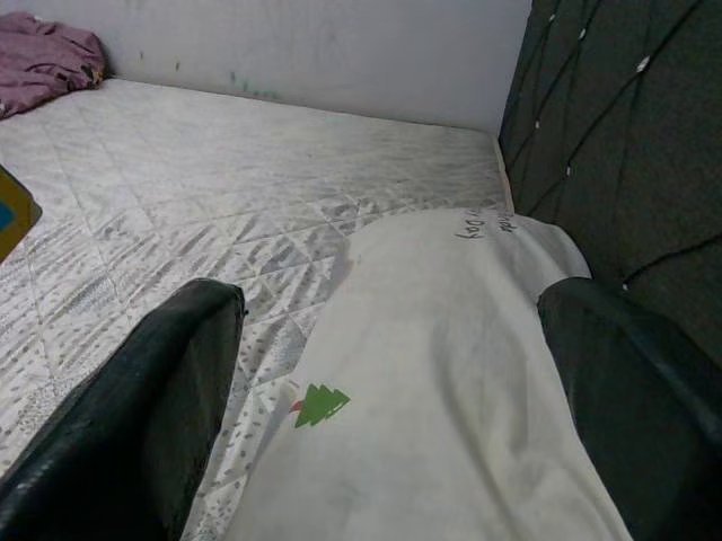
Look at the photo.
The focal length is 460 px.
Prompt: Roughly how far is pixel (480, 151) from pixel (563, 174) in the actual scene (centimetres)? Round it.
Response: 55 centimeters

Prompt: Quick one: depth of pixel (251, 171) (centimetres)? Round it.
Response: 101 centimeters

Prompt: Along the viewing direction, how far away is pixel (563, 174) (centimetres)? Round it.
Response: 70 centimeters

Prompt: Pixel (449, 189) is how far from pixel (251, 171) (centimetres)? Round it.
Response: 44 centimeters

